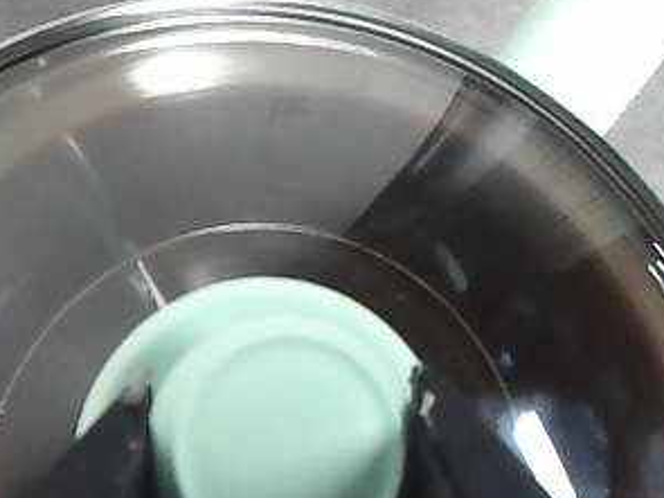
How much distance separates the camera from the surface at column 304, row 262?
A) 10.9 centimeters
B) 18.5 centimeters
B) 18.5 centimeters
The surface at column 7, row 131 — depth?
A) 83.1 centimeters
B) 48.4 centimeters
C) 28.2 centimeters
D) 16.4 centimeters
D) 16.4 centimeters
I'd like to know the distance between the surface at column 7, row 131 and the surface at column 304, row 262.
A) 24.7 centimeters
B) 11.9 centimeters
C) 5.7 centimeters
C) 5.7 centimeters
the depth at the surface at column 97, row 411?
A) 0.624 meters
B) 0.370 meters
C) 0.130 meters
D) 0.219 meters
C) 0.130 meters
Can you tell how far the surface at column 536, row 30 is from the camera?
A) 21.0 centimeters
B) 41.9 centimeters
A) 21.0 centimeters
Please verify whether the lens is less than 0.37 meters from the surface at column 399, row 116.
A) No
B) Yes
B) Yes
